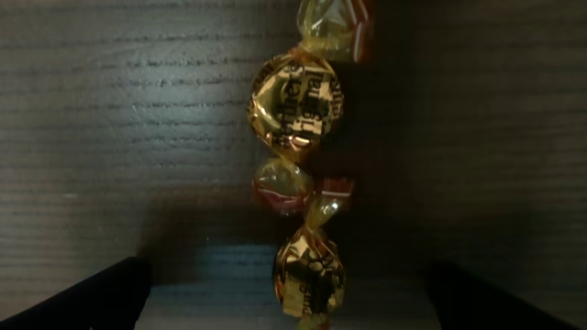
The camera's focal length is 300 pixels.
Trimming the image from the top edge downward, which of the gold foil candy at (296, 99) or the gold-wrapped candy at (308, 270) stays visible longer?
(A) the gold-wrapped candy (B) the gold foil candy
(A) the gold-wrapped candy
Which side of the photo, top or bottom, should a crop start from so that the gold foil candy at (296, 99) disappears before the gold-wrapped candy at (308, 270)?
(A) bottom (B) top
(B) top
